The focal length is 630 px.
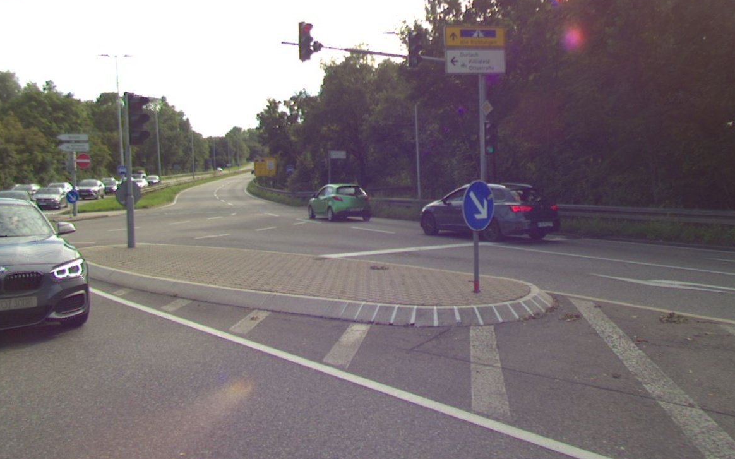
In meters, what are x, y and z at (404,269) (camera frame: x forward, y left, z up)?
(10.00, -0.59, -0.61)

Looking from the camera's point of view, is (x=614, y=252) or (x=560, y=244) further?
(x=560, y=244)

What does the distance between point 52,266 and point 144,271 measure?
3290 mm

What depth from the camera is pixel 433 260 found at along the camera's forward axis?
40.0 ft

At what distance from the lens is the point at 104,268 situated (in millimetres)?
11122

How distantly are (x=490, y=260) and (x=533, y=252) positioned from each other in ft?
5.29

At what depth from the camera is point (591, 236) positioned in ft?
54.1

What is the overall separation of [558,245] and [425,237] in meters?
3.89

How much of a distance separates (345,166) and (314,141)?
2.87 meters

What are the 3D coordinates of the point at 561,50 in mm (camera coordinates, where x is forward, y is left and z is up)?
(21801, -6914, 6190)

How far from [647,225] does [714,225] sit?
1.61 metres

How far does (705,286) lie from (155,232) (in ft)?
58.1

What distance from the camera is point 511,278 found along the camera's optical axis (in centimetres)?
866

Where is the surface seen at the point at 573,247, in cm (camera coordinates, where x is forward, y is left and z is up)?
(1425, -468, -39)

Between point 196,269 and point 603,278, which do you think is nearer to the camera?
point 603,278

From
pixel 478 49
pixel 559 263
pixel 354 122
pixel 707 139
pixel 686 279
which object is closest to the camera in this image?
pixel 686 279

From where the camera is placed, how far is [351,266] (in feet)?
34.9

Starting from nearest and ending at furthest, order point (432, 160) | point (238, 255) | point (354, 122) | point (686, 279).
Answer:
point (686, 279) → point (238, 255) → point (432, 160) → point (354, 122)

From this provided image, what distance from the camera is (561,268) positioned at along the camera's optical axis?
10725mm

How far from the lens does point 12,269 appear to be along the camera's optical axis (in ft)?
23.0

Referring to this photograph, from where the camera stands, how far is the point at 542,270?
34.4 feet

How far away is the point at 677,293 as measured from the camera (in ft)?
26.8

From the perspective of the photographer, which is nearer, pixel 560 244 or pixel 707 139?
pixel 560 244
